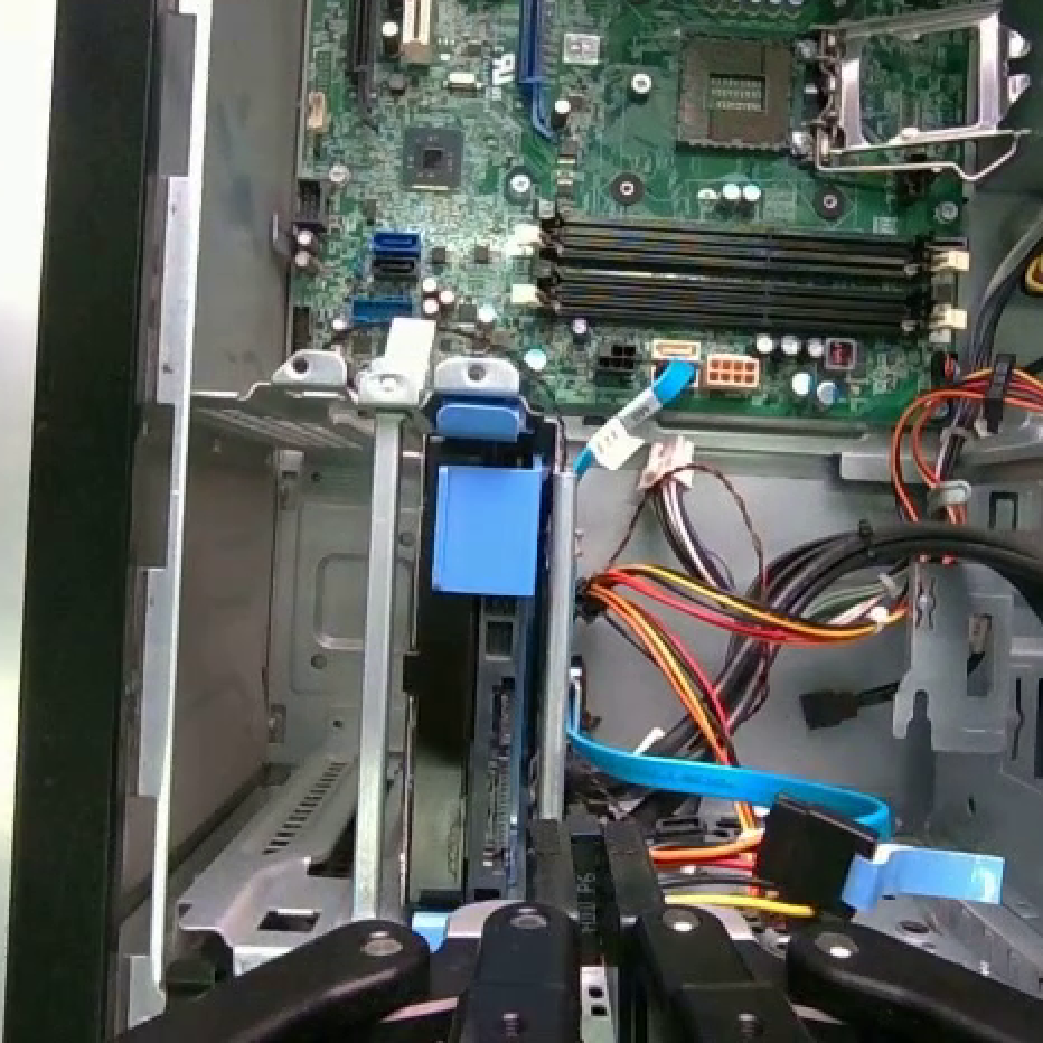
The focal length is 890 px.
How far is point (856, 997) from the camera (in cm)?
9.8
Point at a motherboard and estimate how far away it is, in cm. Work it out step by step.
Position in the image: (553, 160)
Opposite edges: (299, 183), (962, 197)
Span in the image = √((962 - 299)² + (197 - 183)²) = 663 px
Physical span ≈ 24.3 cm
Distance from the camera = focal length × physical span / span in the image = 890 × 24.3 / 663 = 32.6 cm
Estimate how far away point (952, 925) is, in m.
0.243
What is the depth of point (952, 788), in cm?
31.7
